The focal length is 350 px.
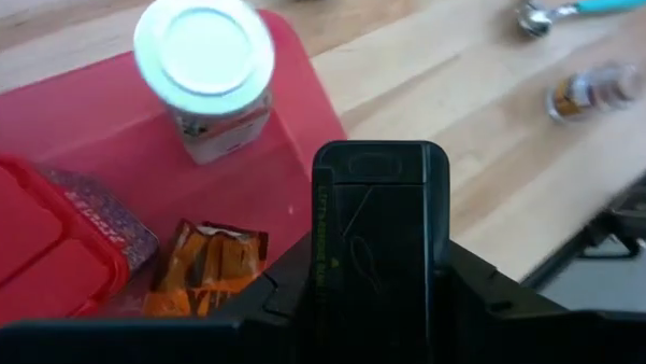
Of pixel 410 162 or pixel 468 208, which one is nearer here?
pixel 410 162

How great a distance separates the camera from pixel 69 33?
0.199 meters

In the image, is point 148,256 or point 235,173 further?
point 235,173

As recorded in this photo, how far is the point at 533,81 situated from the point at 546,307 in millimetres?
299

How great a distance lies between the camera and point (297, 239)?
0.229 meters

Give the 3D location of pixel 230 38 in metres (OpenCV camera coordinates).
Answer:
(-0.031, -0.049, 0.118)

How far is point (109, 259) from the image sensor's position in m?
0.127

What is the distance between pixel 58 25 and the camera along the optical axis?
0.649 feet

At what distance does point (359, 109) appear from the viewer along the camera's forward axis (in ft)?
0.811

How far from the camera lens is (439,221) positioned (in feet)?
0.252

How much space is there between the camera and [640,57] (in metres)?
0.338

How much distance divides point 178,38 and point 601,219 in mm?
357

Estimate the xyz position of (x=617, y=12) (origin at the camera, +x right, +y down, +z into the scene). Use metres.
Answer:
(0.291, -0.167, 0.332)

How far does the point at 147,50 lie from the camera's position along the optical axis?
109mm

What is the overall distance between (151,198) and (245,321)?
7.56 inches

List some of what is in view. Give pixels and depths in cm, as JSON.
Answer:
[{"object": "white-lidded jar", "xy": [203, 64], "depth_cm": 11.3}, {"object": "orange packet", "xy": [206, 268], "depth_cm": 17.1}]

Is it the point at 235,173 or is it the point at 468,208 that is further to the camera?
the point at 468,208

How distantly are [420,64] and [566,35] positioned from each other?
0.163 metres
